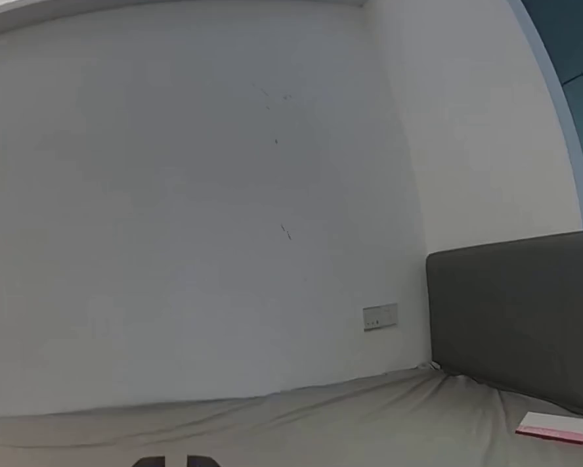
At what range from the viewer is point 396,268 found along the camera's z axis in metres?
1.669

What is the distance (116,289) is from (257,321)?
22.48 inches

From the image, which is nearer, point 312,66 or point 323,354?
point 323,354

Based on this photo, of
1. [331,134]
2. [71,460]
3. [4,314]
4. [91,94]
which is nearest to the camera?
[71,460]

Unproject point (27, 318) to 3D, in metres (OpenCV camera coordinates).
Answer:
(-1.017, 0.313, 1.162)

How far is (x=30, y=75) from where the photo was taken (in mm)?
1315

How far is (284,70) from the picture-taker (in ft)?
5.467

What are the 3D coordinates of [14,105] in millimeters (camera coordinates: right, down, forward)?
(-1150, -632, 1272)

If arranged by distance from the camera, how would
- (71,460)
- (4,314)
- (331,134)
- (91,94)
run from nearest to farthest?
(71,460) < (4,314) < (91,94) < (331,134)

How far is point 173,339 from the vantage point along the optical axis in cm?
133.1

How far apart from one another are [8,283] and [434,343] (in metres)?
1.846

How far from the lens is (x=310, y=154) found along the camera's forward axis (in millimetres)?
1626

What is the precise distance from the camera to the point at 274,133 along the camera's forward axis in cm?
159.2

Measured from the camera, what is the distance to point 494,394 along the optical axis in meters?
1.150

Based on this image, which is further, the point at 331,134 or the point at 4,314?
the point at 331,134

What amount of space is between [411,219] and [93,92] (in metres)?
1.518

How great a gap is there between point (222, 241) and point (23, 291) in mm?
832

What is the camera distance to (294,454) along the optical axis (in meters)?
0.869

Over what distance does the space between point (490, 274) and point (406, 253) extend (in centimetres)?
46.5

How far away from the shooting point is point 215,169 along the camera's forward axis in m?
1.488

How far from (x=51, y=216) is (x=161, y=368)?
0.760 m

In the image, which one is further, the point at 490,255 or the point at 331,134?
the point at 331,134

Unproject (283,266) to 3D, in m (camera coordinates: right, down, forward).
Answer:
(-0.029, 0.131, 1.509)
